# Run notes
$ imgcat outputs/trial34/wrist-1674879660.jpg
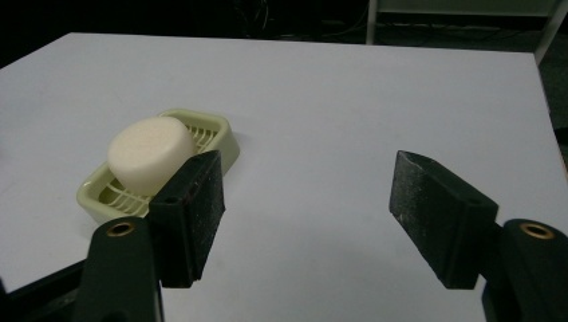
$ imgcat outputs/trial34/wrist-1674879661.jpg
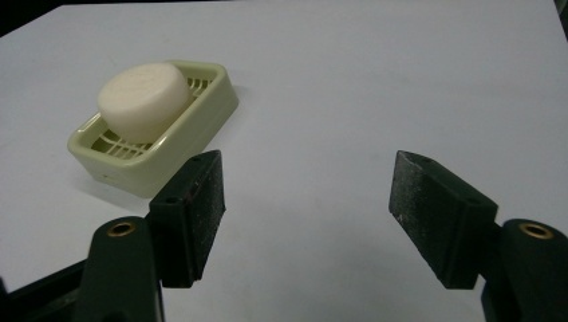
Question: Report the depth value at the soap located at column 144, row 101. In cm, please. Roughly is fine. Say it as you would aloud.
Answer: twenty centimetres

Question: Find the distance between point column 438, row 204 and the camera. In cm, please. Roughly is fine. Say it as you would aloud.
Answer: eight centimetres

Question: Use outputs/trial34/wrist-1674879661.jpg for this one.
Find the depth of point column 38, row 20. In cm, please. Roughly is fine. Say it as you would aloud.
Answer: fifty-three centimetres

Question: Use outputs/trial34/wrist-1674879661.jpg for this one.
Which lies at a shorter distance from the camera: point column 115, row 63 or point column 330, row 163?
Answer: point column 330, row 163

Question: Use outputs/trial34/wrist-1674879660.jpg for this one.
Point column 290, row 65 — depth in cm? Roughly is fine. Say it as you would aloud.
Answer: thirty-seven centimetres

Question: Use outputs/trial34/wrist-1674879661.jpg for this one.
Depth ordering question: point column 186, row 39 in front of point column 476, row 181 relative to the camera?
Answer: no

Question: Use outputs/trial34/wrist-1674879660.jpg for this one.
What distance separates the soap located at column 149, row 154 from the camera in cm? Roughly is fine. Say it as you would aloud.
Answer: twenty-one centimetres

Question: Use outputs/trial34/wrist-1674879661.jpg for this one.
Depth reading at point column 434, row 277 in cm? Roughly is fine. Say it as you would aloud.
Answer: fourteen centimetres

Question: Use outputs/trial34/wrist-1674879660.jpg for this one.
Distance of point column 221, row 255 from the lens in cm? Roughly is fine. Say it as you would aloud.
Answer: twenty-one centimetres

